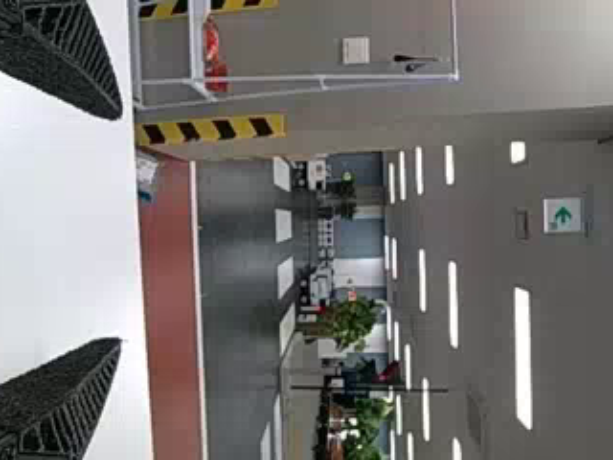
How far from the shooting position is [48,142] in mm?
375

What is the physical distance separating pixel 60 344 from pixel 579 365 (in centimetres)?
352.8

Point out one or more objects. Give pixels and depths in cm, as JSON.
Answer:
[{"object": "green arrow sign", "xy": [564, 217], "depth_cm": 281.8}]

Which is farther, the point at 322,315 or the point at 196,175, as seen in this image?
the point at 322,315

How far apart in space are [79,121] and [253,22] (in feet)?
6.169

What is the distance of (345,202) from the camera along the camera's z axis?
1033.1 centimetres

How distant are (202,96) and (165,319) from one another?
1.352m

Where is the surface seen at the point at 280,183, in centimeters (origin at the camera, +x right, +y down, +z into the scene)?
(-46.5, -82.8, 731.3)

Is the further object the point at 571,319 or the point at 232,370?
the point at 232,370

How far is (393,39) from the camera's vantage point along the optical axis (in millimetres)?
1991

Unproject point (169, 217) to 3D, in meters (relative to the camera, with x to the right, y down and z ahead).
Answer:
(-0.880, -0.080, 2.622)

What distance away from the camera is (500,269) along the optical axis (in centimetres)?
444.9

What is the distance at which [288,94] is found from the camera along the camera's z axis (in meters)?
2.041

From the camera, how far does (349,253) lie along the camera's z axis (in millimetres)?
10311

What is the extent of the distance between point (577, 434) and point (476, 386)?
2401 mm

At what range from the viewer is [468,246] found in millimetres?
5539

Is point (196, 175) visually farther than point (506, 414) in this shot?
No

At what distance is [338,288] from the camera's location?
10.305 metres
